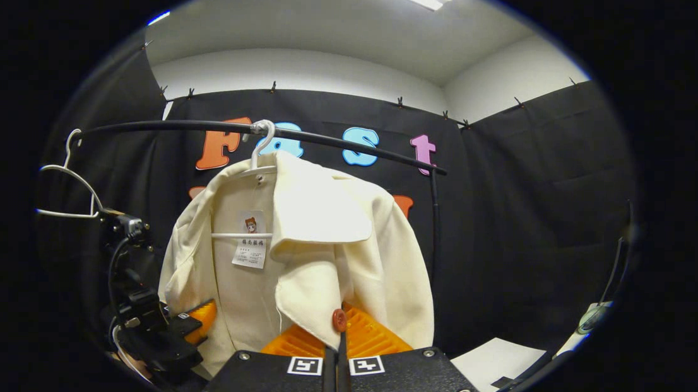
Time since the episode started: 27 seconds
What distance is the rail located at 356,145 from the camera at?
around 38.6 cm

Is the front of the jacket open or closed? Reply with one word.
Open

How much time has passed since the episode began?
27 seconds have passed since the episode began.

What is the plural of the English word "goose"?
The plural of "goose" is "geese".

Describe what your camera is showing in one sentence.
A cream jacket hangs from a black rail in front of black curtains with colourful letters on them, while gripper jaws with orange parts reach towards it from below.

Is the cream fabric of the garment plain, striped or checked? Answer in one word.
Plain

